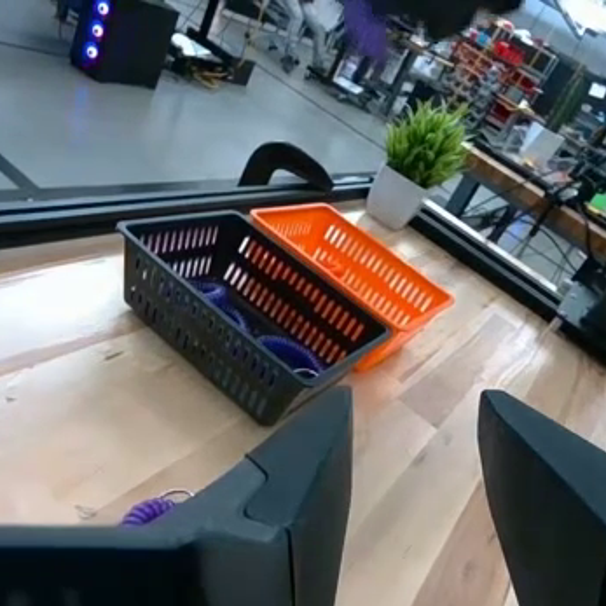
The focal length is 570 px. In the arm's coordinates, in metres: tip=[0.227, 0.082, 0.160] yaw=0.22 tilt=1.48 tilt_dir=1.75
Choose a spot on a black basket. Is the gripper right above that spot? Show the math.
Black basket: at (199, 247)
Going straight down, the gripper lands: below the picture
Gap right in the picture ≈ -0.094 m
Gap up in the picture ≈ 0.296 m
Picture right, in the arm's axes = (cos(yaw), sin(yaw)) = (cos(0.22), sin(0.22)) = (0.976, 0.218)
Picture up, in the arm's axes = (-sin(yaw), cos(yaw)) = (-0.218, 0.976)
Move = gap right · picture right + gap up · picture up = -0.094 · (0.976, 0.218) + 0.296 · (-0.218, 0.976) = (-0.156, 0.268) m
Target = tip + move = (0.227, 0.082) + (-0.156, 0.268) = (0.071, 0.350) m
Length of the move = √((-0.156)² + 0.268²) = 0.310 m
Lined up (within 0.02 m)? 0.310 ≥ 0.02, so no
